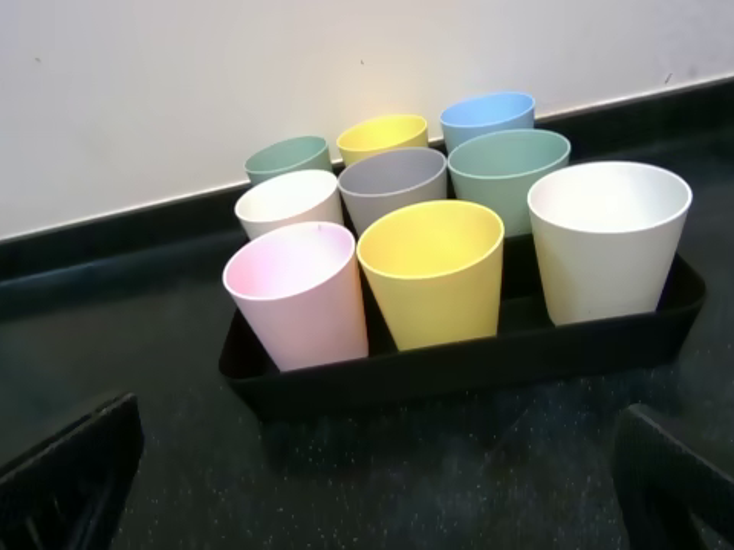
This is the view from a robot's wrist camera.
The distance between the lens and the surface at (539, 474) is 9.1 inches.
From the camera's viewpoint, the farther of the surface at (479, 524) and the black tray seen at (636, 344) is the black tray seen at (636, 344).
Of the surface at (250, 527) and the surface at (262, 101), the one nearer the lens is the surface at (250, 527).
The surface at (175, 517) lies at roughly 9.9 inches from the camera.
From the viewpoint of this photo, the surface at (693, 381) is 10.0 inches away.
